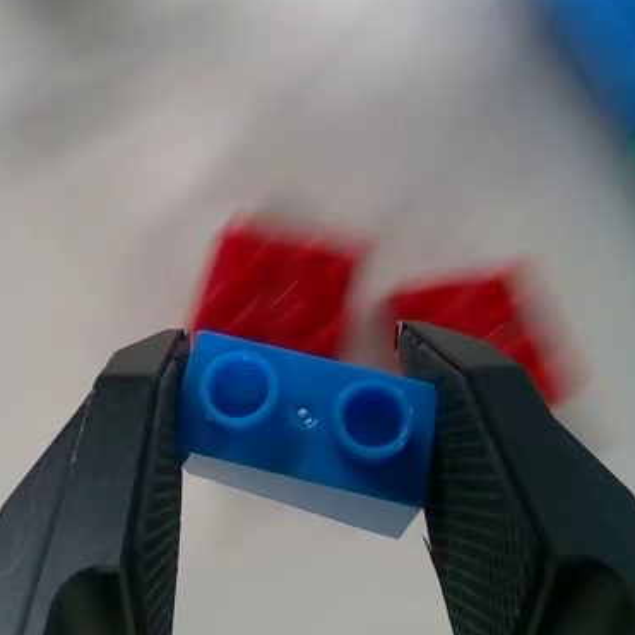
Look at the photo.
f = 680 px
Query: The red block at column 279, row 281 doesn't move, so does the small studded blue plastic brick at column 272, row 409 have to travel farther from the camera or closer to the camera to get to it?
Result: farther
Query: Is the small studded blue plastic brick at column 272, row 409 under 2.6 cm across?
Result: yes
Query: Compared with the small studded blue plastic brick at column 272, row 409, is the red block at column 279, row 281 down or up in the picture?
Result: up
